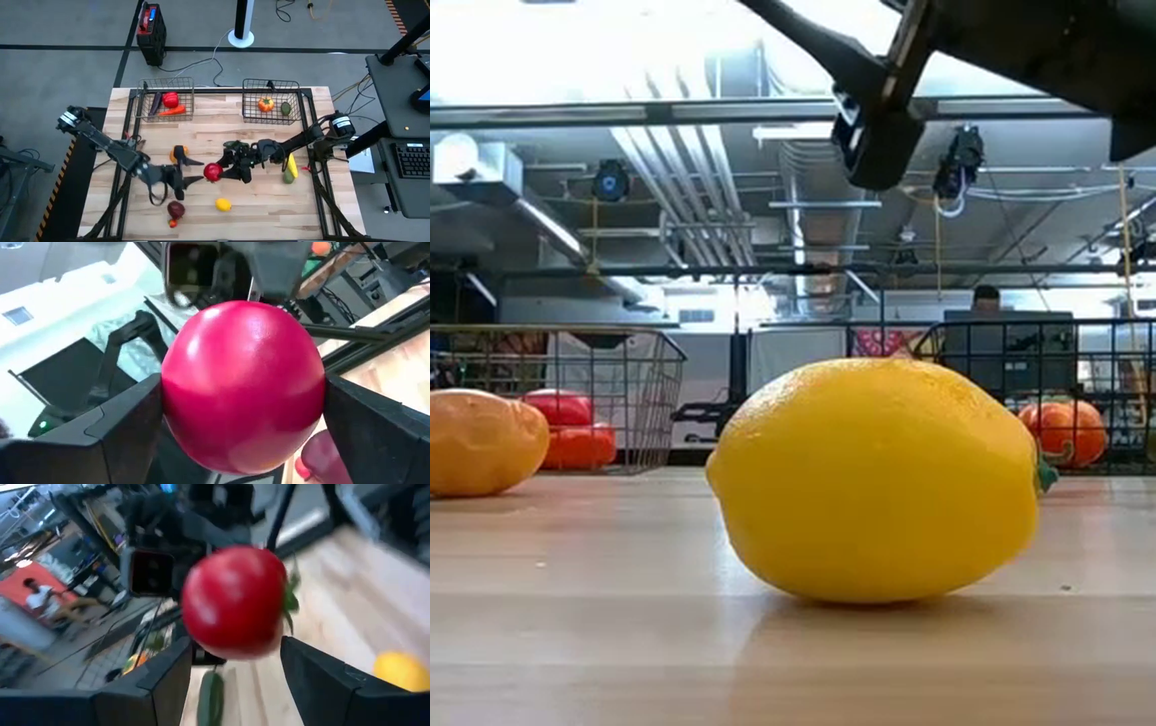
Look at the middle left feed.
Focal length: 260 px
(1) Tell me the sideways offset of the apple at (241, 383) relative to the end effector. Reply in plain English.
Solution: I need to move sideways to line up with the apple at (241, 383), and the move is 0.2 inches to the left.
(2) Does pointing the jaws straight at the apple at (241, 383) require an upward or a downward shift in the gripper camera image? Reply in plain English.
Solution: Going by the hand-eye camera, the hand must shift toward the apple at (241, 383) up.
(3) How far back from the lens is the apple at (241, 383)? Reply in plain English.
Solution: The z-distance from the camera to the apple at (241, 383) is 3.4 inches.
